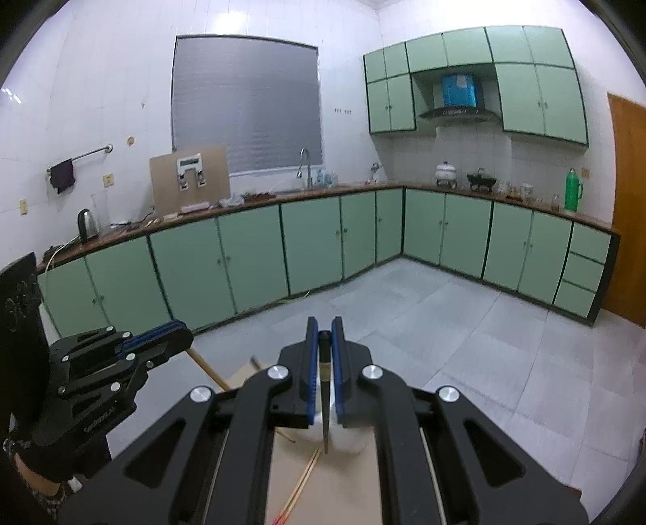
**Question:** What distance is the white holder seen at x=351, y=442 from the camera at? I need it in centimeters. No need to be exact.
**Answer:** Its depth is about 34 cm.

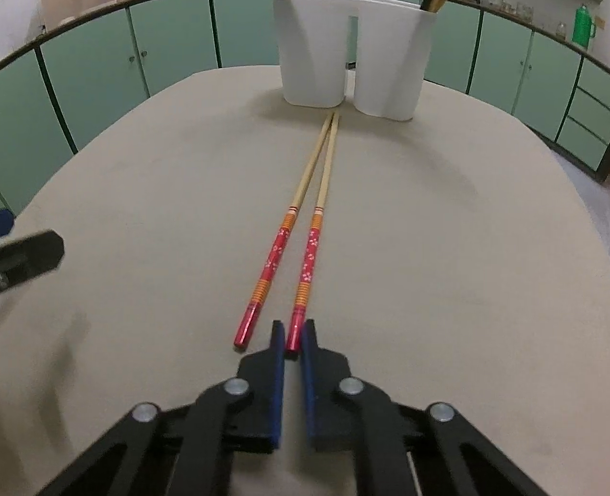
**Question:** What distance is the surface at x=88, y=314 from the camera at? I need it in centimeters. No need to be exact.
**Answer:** Its depth is about 13 cm.

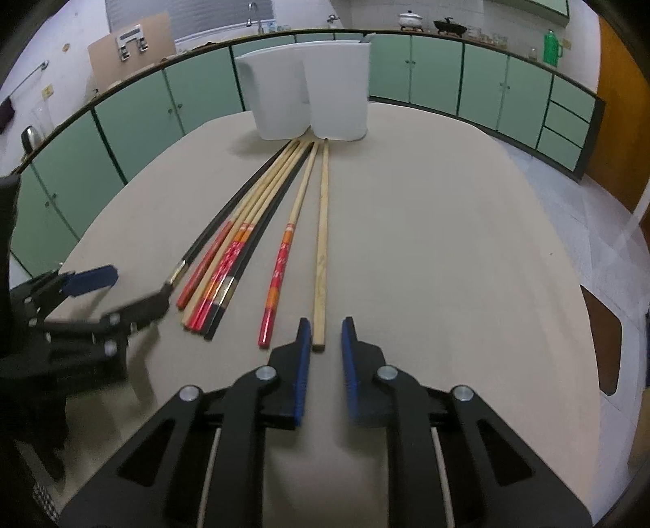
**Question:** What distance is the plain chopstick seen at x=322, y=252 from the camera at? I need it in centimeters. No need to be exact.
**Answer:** Its depth is about 16 cm.

